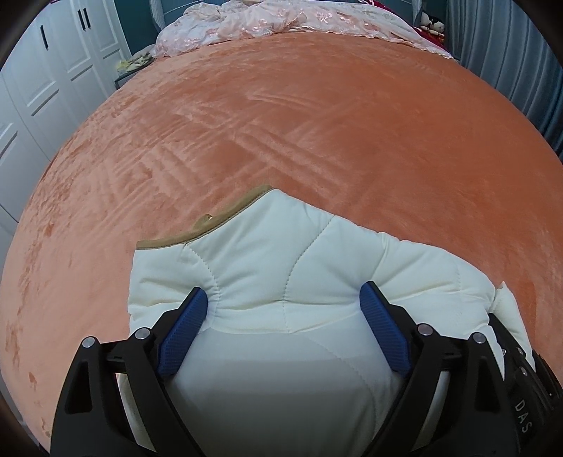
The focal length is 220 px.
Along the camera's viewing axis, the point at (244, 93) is 0.294 meters out.
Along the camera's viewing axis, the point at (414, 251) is 0.110 meters out.
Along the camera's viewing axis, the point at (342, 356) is 0.084 meters out.
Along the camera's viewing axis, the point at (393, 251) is 0.111 meters out.
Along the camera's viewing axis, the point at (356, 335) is 0.091 meters out.
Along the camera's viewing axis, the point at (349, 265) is 0.107 meters out.
